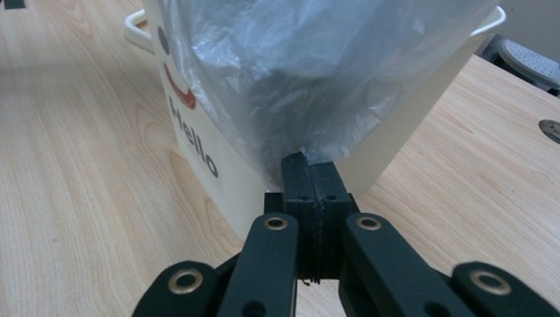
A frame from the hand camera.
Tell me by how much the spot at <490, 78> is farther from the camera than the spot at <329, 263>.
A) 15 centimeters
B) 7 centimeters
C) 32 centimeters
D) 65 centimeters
C)
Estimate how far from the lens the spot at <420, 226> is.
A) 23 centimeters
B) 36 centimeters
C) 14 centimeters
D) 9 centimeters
A)
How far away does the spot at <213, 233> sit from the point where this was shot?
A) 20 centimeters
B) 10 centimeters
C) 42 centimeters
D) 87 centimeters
A)
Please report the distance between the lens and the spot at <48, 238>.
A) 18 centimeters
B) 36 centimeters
A)
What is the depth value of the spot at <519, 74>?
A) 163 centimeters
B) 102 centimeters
A)
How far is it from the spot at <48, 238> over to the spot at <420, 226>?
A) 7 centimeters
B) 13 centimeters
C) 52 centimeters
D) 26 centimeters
D)
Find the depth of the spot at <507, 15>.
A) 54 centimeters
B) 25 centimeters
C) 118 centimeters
C)
